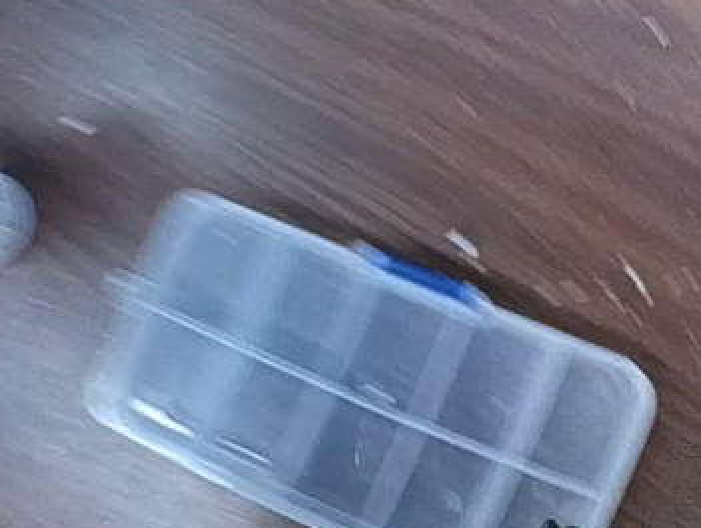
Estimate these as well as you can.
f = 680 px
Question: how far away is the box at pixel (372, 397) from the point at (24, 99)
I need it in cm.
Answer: 14.5 centimeters

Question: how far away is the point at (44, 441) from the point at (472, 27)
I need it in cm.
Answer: 17.7 centimeters

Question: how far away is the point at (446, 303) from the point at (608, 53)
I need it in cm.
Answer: 9.0 centimeters

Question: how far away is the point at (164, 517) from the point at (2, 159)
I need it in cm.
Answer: 12.4 centimeters

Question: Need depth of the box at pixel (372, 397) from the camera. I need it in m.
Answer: 0.178 meters

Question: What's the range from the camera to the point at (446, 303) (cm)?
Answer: 18.0 centimeters

